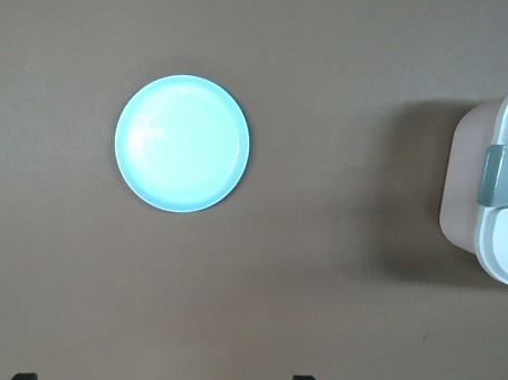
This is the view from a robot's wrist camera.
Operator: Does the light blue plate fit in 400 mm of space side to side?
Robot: Yes.
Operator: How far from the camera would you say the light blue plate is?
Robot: 596 mm.
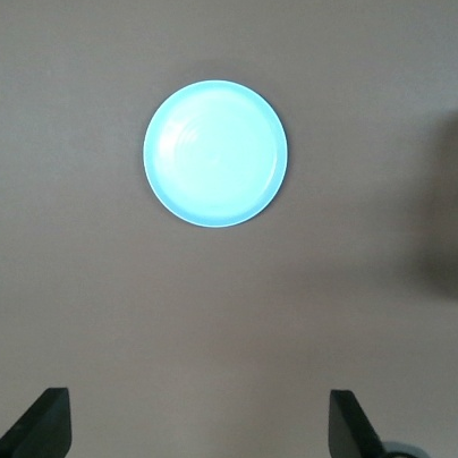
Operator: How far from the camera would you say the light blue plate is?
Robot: 572 mm.
